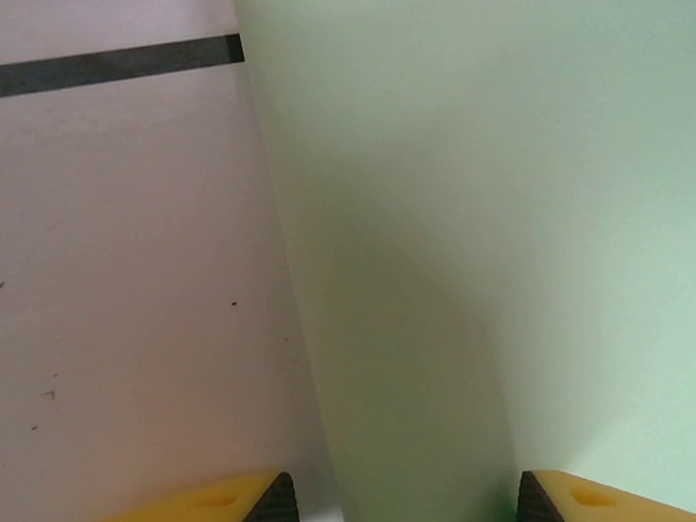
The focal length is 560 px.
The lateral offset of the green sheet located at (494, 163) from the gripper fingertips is 0.015 m right.
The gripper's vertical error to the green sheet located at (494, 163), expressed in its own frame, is 0.049 m up.
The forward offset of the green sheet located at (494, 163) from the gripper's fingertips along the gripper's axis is 0.028 m.
